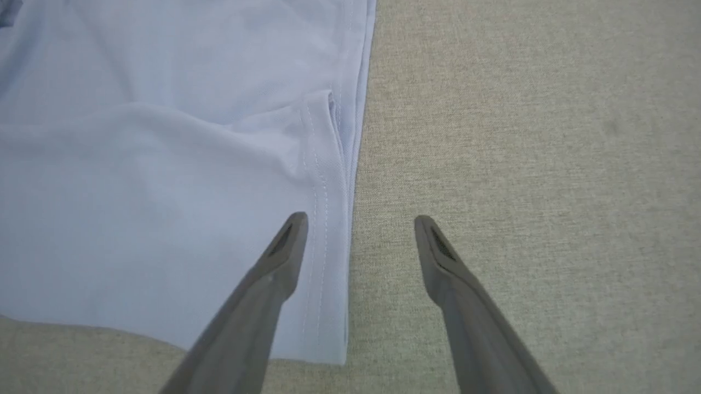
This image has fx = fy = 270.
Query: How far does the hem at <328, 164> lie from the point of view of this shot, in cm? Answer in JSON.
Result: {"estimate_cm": 14.1}
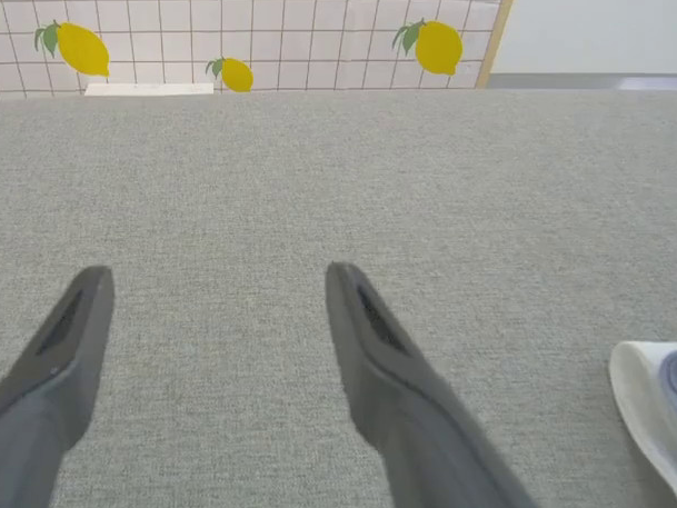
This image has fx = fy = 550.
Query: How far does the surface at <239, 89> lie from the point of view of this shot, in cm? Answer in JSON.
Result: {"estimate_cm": 92.4}
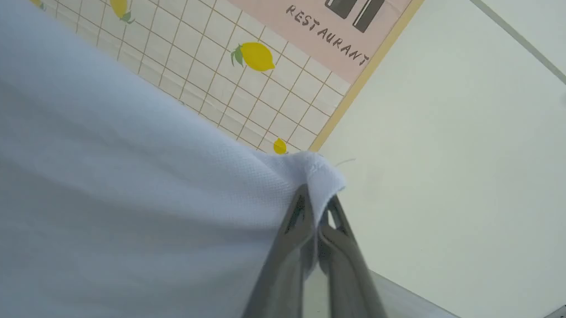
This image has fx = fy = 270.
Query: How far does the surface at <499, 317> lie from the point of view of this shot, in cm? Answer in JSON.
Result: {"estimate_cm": 99.0}
